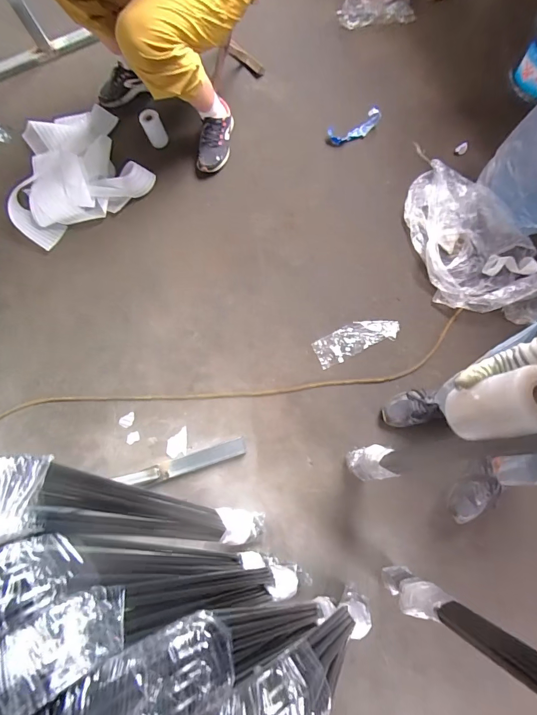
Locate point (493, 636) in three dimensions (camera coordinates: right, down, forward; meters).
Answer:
(0.360, 0.447, 0.575)

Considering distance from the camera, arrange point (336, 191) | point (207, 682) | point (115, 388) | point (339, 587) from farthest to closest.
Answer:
point (336, 191), point (115, 388), point (339, 587), point (207, 682)

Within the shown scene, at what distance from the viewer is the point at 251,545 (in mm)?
1023

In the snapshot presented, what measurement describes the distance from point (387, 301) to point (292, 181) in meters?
0.582

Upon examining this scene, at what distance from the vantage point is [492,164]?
3.770 ft

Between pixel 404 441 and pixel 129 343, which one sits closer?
pixel 404 441

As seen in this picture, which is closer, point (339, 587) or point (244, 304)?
point (339, 587)

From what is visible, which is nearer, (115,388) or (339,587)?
(339,587)

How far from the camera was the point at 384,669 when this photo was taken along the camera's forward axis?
35.60 inches

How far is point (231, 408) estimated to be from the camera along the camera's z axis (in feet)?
3.669

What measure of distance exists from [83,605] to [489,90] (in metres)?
1.886

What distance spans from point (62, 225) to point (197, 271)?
0.518 m

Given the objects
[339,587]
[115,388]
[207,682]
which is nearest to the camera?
[207,682]

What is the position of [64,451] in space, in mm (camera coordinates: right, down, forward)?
(-612, 282, 1109)

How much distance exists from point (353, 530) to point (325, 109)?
4.845 ft

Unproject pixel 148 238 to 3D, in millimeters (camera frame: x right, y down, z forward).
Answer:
(-414, -409, 1276)

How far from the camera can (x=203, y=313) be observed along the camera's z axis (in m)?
1.212

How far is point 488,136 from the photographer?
1.358 meters

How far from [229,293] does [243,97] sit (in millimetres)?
830

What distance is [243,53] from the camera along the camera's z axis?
1.449 metres

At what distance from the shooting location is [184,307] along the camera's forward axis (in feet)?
3.994

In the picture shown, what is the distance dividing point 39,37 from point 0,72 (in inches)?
8.27

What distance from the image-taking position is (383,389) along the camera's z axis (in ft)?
3.629
